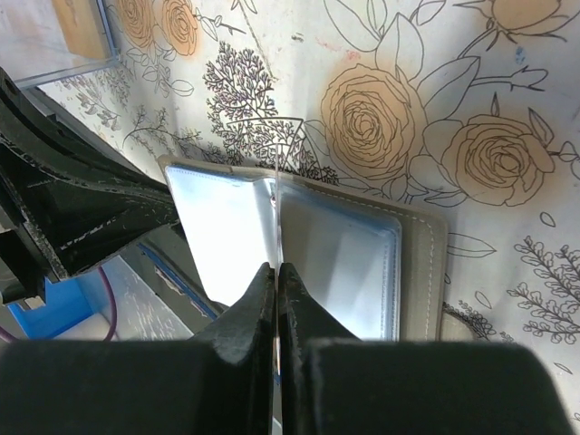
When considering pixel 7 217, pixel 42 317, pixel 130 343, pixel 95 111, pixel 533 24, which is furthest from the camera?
pixel 42 317

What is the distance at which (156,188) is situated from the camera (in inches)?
8.87

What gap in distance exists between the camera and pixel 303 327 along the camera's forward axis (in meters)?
0.084

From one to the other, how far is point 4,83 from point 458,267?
20.3 centimetres

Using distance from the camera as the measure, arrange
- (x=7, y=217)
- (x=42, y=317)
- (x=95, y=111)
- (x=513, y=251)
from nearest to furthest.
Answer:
(x=513, y=251) < (x=7, y=217) < (x=95, y=111) < (x=42, y=317)

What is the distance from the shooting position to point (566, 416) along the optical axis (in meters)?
0.031

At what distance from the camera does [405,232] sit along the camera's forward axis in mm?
138

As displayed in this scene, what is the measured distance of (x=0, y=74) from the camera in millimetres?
171

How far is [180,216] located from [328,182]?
94mm

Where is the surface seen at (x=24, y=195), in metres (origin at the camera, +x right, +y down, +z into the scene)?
(-0.121, -0.010, 0.173)

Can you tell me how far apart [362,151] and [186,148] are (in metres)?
0.122

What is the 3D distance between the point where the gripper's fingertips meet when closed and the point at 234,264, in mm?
65

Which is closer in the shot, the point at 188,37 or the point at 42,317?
the point at 188,37

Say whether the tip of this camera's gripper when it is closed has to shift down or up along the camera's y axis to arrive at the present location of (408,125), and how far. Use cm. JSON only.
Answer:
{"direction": "up", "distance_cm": 4.8}

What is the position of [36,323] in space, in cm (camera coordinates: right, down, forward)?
(-46.2, 19.2, 69.4)

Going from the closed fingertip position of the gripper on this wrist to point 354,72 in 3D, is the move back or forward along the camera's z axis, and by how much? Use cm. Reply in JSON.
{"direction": "back", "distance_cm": 2.3}

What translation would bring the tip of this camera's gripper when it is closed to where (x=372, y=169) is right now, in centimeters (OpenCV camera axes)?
(3.4, -3.7, -1.1)

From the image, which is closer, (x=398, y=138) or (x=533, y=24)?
(x=533, y=24)

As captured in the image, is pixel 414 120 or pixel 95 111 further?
pixel 95 111

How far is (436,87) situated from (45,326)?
2.647 feet

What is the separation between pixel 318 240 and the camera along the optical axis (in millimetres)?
160

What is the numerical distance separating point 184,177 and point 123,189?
0.038 metres

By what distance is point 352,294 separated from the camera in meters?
0.160

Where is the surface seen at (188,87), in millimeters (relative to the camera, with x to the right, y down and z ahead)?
(-51, -65, 195)

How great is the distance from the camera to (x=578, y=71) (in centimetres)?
8.7

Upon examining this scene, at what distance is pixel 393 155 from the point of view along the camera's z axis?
13.0 cm

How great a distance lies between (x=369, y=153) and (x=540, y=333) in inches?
3.06
